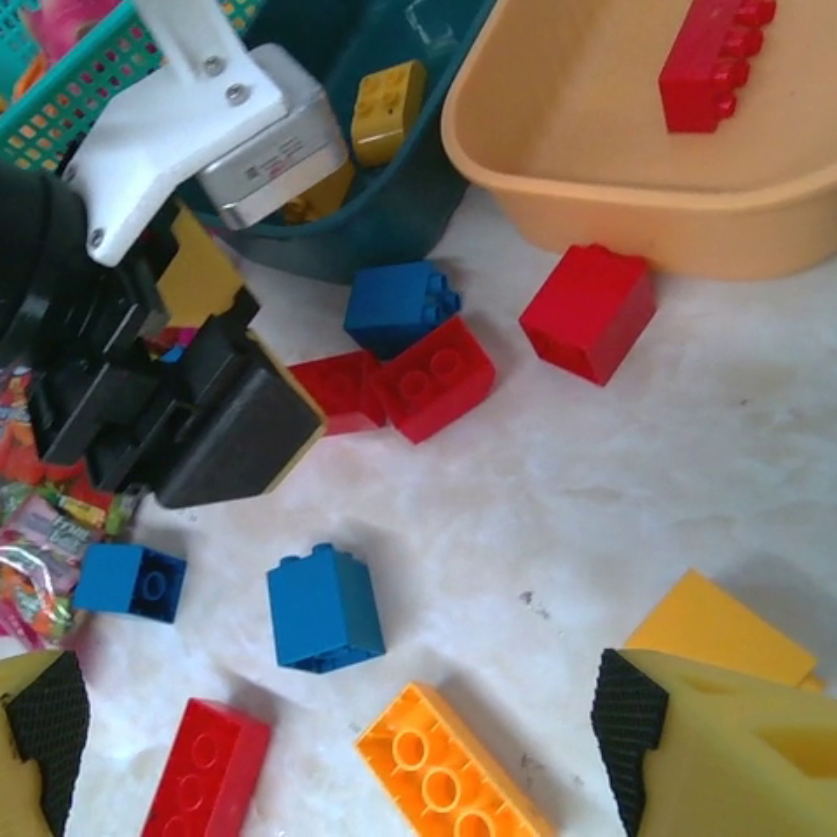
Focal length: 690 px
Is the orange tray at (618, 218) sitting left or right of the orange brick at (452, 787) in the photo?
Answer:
right
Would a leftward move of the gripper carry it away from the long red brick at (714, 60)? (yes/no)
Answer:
yes
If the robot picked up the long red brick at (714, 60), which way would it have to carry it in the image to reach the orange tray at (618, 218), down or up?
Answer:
down
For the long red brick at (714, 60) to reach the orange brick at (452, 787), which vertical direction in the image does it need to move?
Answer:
down
